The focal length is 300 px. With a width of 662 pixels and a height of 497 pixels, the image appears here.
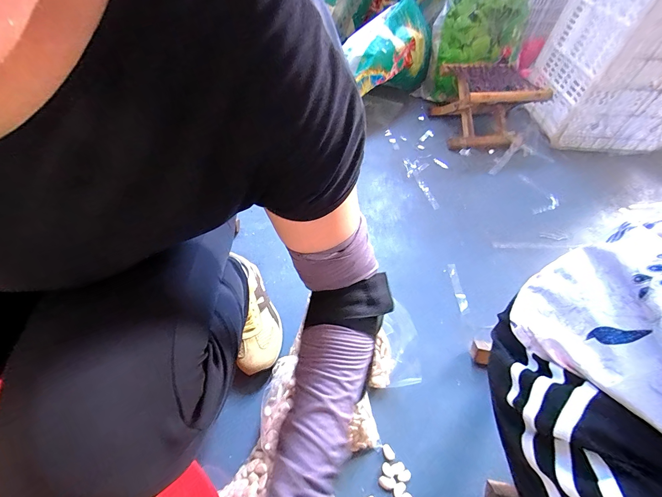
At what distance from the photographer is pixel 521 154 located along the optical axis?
102.9 centimetres

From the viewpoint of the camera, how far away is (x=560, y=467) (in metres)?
0.229

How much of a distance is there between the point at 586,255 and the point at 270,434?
47.1 cm

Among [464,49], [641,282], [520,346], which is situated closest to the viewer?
[641,282]

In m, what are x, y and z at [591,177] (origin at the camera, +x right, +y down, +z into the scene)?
(0.851, -0.230, 0.967)

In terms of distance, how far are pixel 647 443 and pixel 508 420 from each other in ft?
0.323

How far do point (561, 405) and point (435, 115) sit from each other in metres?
1.127

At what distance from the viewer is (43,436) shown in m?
0.178

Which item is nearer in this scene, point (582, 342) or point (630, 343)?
point (630, 343)

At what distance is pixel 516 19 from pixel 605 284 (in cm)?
107.7

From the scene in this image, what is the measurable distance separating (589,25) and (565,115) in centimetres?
24.0

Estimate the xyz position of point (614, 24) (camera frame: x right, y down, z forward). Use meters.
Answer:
(0.758, -0.599, 0.794)

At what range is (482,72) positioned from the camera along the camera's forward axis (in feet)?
3.239

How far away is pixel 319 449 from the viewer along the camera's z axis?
0.260 meters

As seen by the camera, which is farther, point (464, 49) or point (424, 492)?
point (464, 49)

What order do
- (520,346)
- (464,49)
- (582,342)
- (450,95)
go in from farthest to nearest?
(450,95) > (464,49) > (520,346) > (582,342)

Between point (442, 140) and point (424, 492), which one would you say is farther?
point (442, 140)

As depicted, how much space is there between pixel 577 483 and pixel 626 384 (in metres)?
0.081

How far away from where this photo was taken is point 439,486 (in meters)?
0.461

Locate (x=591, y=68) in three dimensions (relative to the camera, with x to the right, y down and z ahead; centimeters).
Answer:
(76.6, -52.7, 87.1)

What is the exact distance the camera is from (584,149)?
39.43 inches

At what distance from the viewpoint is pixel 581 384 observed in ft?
0.794

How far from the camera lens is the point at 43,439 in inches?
6.99
